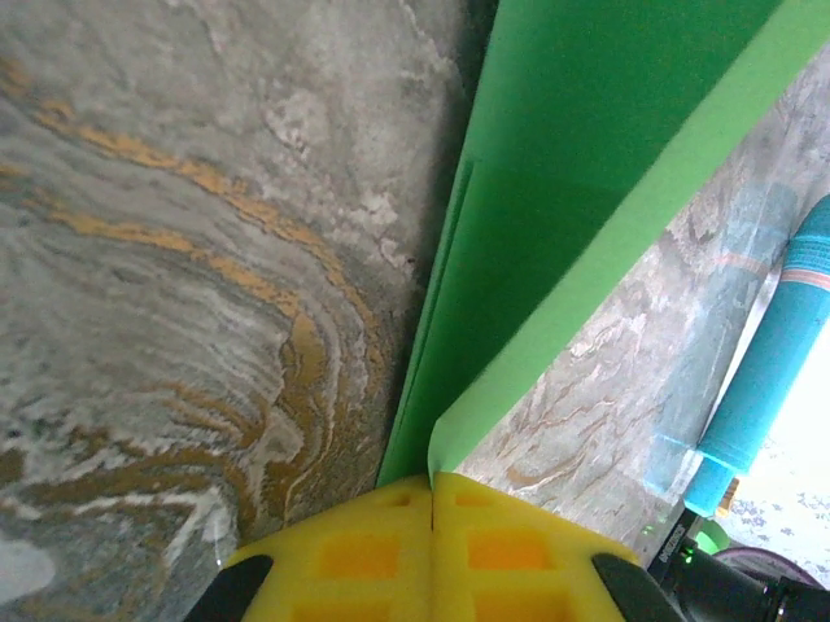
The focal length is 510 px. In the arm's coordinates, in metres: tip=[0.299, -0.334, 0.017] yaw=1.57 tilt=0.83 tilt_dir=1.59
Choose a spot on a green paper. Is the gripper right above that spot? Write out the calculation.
Green paper: at (612, 104)
Spot straight below the gripper: (420, 497)
Offset right in the picture ≈ 0.014 m
Offset up in the picture ≈ 0.067 m
Picture right, in the arm's axes = (cos(yaw), sin(yaw)) = (cos(1.57), sin(1.57)) = (0.001, 1.000)
Picture up, in the arm's axes = (-sin(yaw), cos(yaw)) = (-1.000, 0.001)
Move = offset right · picture right + offset up · picture up = 0.014 · (0.001, 1.000) + 0.067 · (-1.000, 0.001) = (-0.067, 0.014) m
Target = tip + move = (0.299, -0.334) + (-0.067, 0.014) = (0.232, -0.320) m
Distance to move = √((-0.067)² + 0.014²) = 0.068 m
Lined up (within 0.02 m)? 0.068 ≥ 0.02, so no
